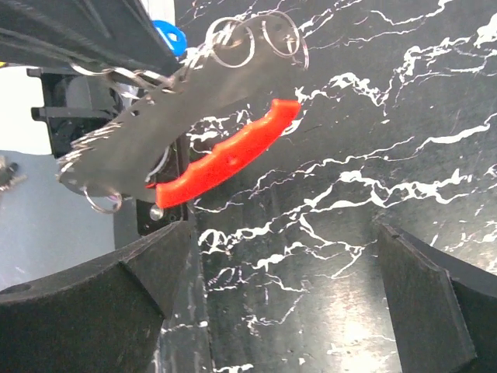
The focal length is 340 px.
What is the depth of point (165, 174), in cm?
41.2
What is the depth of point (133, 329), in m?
0.098
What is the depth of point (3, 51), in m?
0.138
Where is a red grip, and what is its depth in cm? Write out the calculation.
Location: (241, 148)
Opposite edges: (220, 143), (239, 169)
Size in pixels = √((239 - 220)² + (169 - 143)²) = 32 px
Physical size ≈ 2.3 cm
Distance from the camera = focal length · physical size / size in pixels = 340 · 2.3 / 32 = 24.4 cm
